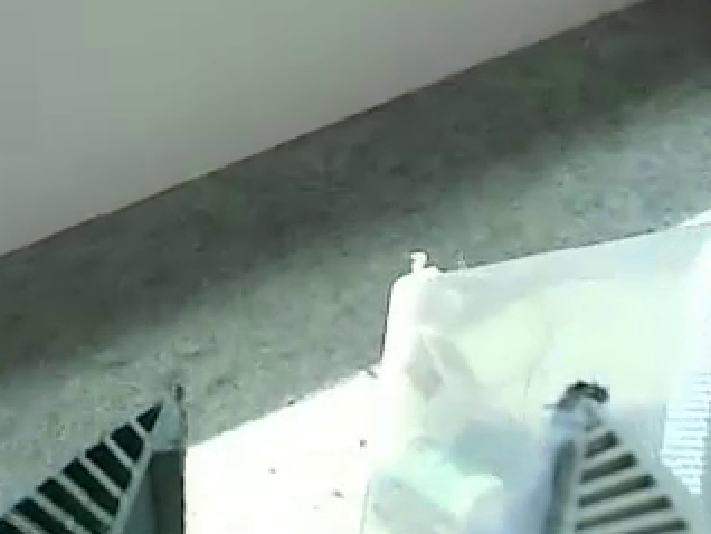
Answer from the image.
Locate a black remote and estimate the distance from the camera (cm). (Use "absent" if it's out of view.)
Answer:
absent
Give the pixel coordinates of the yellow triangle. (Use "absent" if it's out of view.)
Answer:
absent
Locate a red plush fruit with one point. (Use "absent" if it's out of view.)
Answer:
absent
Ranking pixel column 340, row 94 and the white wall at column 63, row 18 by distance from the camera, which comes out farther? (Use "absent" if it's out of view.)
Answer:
Pixel column 340, row 94
